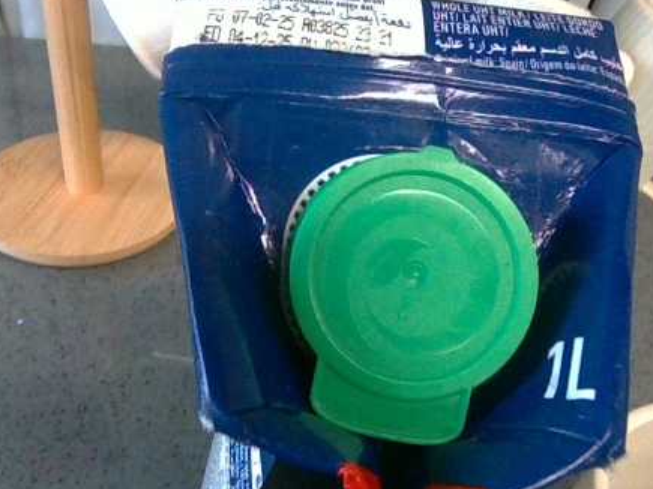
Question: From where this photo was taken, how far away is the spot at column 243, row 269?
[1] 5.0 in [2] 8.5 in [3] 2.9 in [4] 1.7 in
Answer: [3]

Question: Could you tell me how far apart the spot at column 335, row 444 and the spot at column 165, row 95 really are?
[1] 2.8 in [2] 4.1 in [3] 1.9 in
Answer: [3]

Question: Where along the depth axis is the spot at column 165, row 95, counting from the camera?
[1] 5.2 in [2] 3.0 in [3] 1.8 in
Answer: [2]

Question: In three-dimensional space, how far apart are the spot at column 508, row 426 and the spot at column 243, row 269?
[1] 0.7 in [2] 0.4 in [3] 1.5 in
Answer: [3]

